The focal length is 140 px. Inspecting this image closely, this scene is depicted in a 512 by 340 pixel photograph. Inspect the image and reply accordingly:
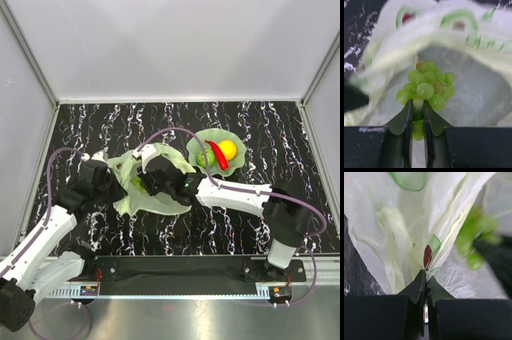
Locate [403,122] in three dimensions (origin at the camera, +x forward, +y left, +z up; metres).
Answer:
(0.084, 0.015, -0.024)

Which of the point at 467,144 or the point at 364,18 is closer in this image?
the point at 467,144

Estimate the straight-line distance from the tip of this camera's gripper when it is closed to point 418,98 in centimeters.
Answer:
1.3

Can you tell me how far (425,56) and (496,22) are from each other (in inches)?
5.91

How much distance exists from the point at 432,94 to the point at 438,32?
0.264 feet

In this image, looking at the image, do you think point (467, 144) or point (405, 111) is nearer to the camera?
point (467, 144)

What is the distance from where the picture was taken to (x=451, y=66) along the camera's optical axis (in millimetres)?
282

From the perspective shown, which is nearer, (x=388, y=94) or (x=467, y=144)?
(x=467, y=144)

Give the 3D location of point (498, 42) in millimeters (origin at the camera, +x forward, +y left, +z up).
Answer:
(162, -81, 48)

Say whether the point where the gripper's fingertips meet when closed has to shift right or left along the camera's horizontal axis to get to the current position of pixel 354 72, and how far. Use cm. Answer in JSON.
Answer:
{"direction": "left", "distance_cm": 15.1}

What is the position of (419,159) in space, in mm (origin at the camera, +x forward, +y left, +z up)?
(258, 16, -143)

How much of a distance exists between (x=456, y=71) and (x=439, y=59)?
0.04m

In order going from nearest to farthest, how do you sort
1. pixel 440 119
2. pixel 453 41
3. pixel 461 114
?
1. pixel 440 119
2. pixel 453 41
3. pixel 461 114

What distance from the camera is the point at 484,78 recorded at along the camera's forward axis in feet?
0.90

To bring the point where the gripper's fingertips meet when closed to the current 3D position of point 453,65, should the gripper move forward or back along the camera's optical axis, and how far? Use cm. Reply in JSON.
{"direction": "forward", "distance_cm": 13.4}

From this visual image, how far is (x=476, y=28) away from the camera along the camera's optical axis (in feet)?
0.55

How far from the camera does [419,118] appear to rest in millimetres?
130

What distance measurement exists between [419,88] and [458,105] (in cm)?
14.7

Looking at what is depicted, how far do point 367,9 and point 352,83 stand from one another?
0.26 m

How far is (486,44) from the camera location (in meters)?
0.17

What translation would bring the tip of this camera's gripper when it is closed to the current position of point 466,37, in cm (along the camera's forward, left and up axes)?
(2.2, -5.8, 7.8)

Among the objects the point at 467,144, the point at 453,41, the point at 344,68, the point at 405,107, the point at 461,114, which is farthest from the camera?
the point at 344,68

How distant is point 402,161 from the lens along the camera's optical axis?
2.63 inches

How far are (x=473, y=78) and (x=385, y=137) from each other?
0.850ft

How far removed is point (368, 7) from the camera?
12.38 inches

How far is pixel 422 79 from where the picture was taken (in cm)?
16.2

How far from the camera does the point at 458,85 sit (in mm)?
276
